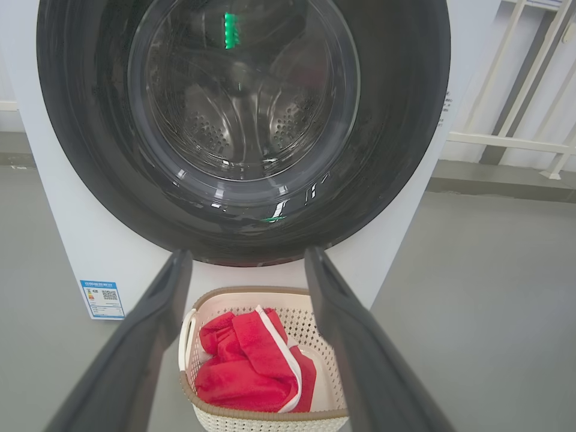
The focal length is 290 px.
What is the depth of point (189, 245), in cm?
47.2
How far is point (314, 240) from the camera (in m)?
0.466
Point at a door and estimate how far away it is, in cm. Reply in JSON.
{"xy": [392, 138], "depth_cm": 38.8}
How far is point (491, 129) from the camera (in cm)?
148.6
